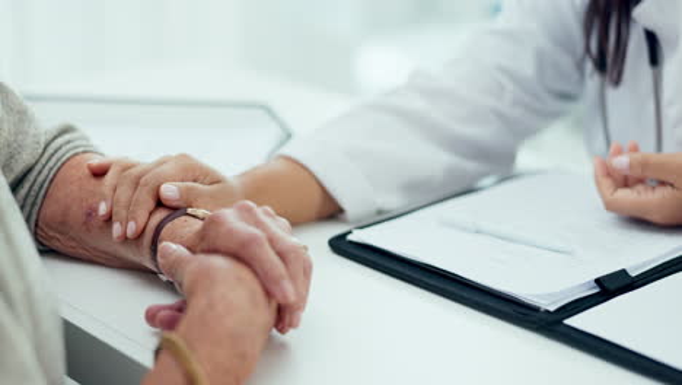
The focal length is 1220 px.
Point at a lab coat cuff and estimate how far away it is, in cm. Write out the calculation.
Pixel: (335, 177)
Opposite edges: (295, 139), (375, 215)
Size in pixels = √((375 − 295)² + (215 − 139)²) = 110 px
Real size ≈ 11.7 cm
Distance from the camera = focal length × real size ÷ size in pixels = 1220 × 11.7 ÷ 110 = 129.8 cm
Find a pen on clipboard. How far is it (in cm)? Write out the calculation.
Pixel: (503, 235)
Opposite edges: (440, 220), (573, 253)
Size in pixels = √((573 − 440)² + (253 − 220)²) = 137 px
Real size ≈ 13.4 cm
Distance from the camera = focal length × real size ÷ size in pixels = 1220 × 13.4 ÷ 137 = 119.3 cm
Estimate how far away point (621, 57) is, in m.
1.39
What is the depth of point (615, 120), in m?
1.46
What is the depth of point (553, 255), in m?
1.13
